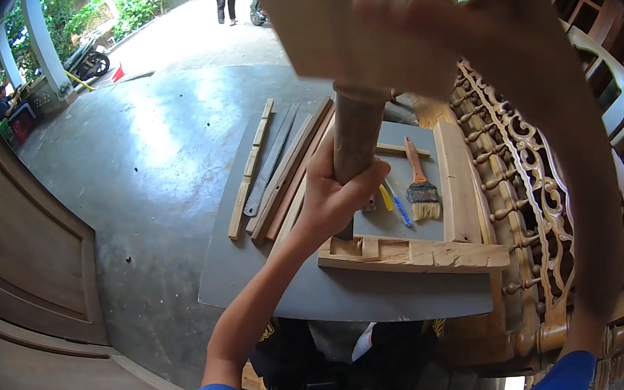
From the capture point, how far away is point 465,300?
29.2 cm

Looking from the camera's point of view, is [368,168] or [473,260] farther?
[473,260]

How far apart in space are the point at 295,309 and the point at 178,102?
1660mm

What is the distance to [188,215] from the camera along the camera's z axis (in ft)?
2.974

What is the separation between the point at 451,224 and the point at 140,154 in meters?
1.434

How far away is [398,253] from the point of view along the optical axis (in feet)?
1.006

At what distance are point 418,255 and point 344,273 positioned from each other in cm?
10.7

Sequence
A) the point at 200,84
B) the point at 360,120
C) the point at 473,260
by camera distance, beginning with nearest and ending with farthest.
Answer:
the point at 360,120 → the point at 473,260 → the point at 200,84

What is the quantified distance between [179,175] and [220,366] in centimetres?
101.6

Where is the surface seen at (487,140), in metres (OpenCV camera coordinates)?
(0.663, -0.223, 0.728)

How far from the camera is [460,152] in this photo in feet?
1.347

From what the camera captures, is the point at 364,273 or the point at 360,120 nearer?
the point at 360,120

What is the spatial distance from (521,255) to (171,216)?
1.274 m

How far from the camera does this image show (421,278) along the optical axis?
1.042 feet

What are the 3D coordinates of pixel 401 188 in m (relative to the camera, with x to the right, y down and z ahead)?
(0.155, -0.014, 0.402)

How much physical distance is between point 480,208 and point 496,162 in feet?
0.766

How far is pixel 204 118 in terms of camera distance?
126.0 centimetres

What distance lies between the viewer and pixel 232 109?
51.06 inches

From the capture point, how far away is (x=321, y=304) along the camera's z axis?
0.293m

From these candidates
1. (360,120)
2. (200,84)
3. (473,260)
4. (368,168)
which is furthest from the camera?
(200,84)

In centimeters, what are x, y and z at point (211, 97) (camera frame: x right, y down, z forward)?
(-65.8, -64.7, 139.8)

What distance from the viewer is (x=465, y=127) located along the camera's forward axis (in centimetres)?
79.6
